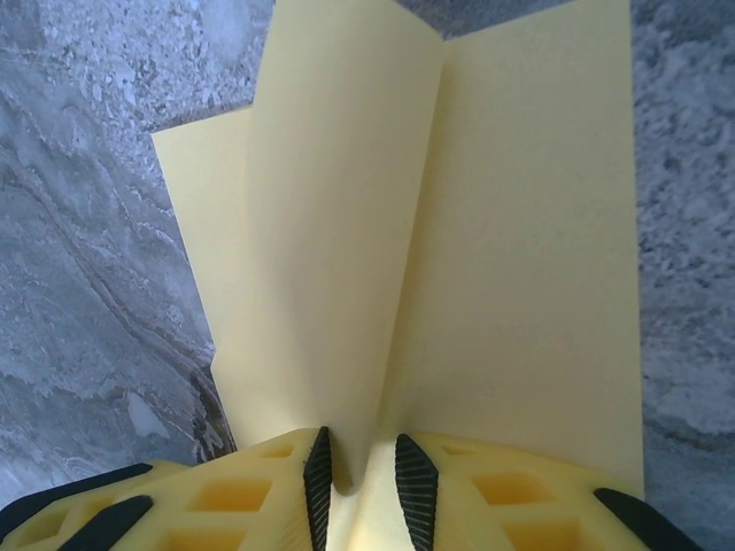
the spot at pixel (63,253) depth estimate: 5.6 inches
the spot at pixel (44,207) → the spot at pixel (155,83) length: 2.9 inches
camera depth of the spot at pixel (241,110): 3.4 inches
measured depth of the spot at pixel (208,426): 5.1 inches
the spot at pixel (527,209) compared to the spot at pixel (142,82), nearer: the spot at pixel (527,209)
